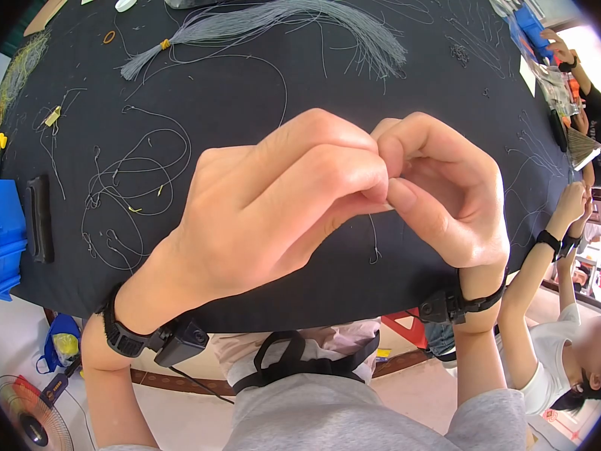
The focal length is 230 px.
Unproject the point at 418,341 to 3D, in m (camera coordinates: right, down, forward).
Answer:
(0.409, 0.401, 0.645)

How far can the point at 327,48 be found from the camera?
0.176 m

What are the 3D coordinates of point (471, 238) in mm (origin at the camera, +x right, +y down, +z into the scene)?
(85, 6, 91)

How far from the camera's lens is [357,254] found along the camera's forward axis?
209 millimetres

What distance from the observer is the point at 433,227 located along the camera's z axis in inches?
3.47

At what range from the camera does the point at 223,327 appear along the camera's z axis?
193 mm

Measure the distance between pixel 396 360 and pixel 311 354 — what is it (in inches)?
43.77

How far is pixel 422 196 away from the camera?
9.1 centimetres

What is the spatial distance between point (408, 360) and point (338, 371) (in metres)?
1.111

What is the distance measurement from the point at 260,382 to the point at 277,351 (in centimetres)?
6.7

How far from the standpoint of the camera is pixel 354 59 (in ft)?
0.594

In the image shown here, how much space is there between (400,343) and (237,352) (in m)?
1.157

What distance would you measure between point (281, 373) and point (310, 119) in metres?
0.381

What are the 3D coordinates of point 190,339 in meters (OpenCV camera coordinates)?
(-0.092, 0.095, 0.159)

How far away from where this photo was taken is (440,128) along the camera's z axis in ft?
0.277

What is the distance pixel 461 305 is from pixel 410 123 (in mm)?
194

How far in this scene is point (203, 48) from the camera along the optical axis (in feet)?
0.520

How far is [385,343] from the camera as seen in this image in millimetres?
1114
